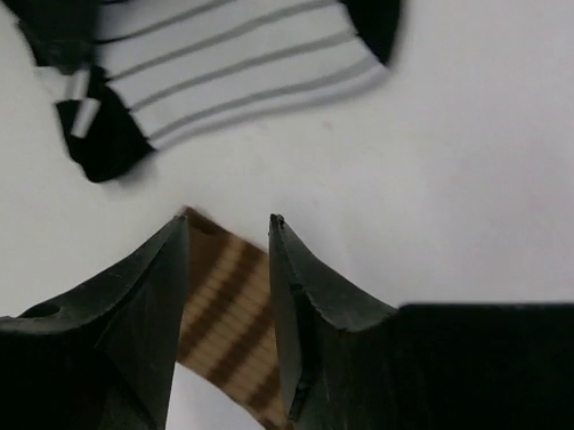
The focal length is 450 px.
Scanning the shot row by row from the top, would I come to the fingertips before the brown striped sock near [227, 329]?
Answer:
Yep
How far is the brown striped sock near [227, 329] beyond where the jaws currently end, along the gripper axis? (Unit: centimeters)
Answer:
0.7 cm
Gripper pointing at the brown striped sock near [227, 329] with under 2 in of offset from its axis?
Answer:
Nope
